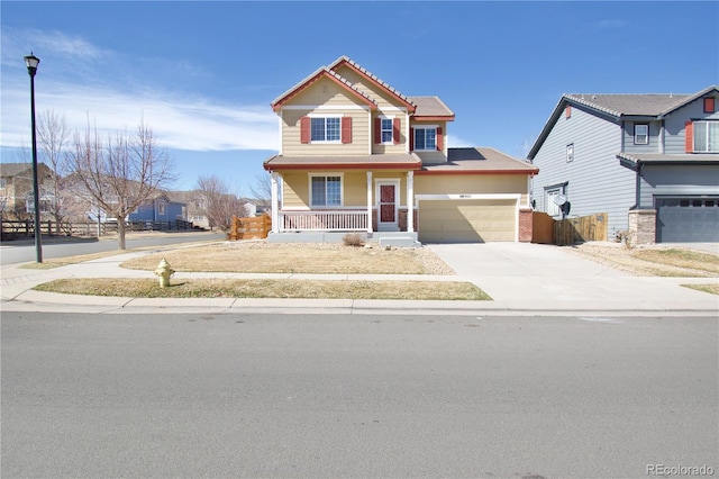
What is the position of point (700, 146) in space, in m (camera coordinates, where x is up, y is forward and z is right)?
(5.08, 22.23, 18.68)

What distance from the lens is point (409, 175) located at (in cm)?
1983

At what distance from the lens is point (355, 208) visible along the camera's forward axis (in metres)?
21.1

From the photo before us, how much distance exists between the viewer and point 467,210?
21859 mm

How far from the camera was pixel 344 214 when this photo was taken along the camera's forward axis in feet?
66.2

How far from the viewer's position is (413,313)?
7902mm

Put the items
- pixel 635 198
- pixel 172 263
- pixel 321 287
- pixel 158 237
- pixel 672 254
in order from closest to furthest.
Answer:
pixel 321 287, pixel 172 263, pixel 672 254, pixel 635 198, pixel 158 237

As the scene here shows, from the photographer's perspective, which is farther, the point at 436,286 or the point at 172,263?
the point at 172,263

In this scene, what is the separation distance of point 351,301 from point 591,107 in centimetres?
2312

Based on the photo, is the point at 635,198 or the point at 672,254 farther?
the point at 635,198

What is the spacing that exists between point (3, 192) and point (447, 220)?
5002 cm

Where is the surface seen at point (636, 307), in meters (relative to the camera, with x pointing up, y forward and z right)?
(-1.39, 8.27, 5.64)

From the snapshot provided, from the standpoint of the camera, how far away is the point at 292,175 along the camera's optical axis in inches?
844

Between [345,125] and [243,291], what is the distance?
14.0 m

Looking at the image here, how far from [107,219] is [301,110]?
42940mm

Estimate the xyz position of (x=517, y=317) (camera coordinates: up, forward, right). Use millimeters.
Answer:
(-1463, 7605, 2957)

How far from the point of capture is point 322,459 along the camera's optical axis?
10.2 ft

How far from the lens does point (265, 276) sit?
11.2 meters

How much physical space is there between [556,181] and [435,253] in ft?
57.8

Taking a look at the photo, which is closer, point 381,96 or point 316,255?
point 316,255

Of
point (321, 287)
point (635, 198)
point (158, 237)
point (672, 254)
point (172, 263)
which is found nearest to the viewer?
point (321, 287)

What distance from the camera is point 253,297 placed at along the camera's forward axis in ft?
29.3

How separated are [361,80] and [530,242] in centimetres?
1269
